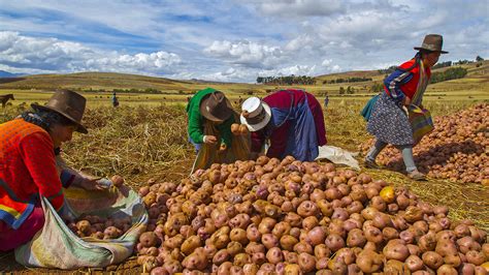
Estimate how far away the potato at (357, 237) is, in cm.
264.3
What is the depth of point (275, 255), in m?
2.617
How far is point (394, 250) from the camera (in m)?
2.529
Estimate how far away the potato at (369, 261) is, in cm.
244.5
